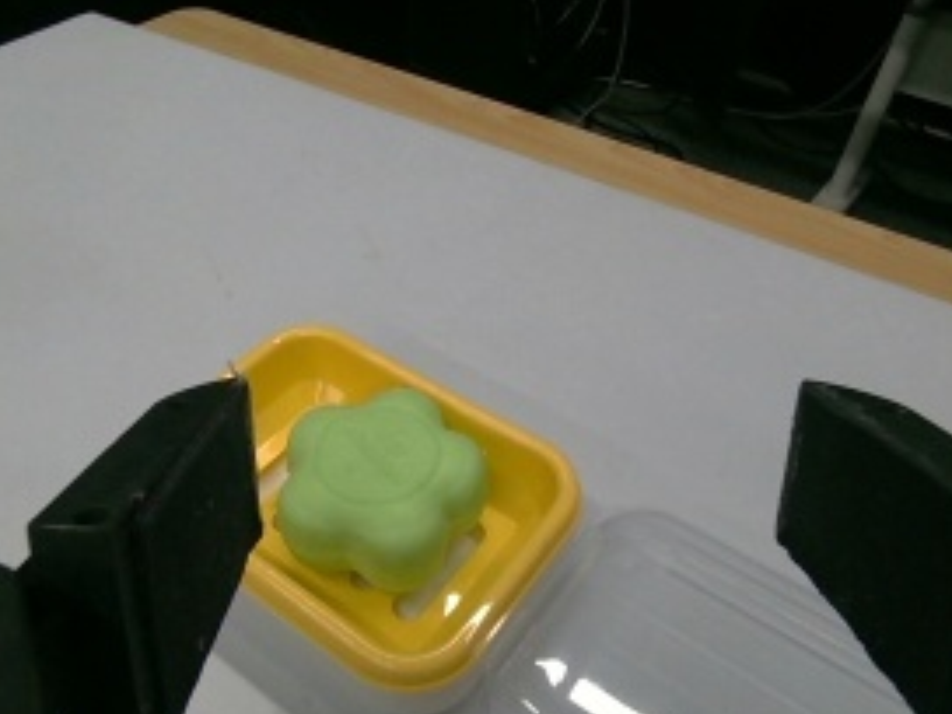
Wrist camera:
the green flower-shaped soap width, estimated - 0.061 m
depth to the yellow soap dish - 0.219 m
